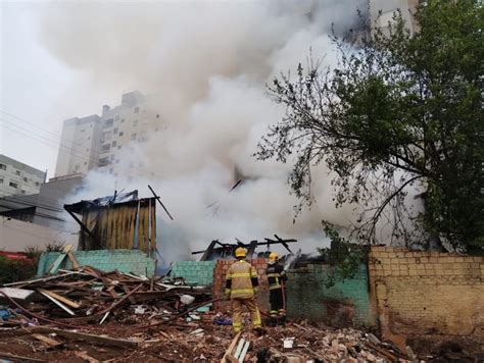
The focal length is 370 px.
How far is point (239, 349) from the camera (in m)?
4.848
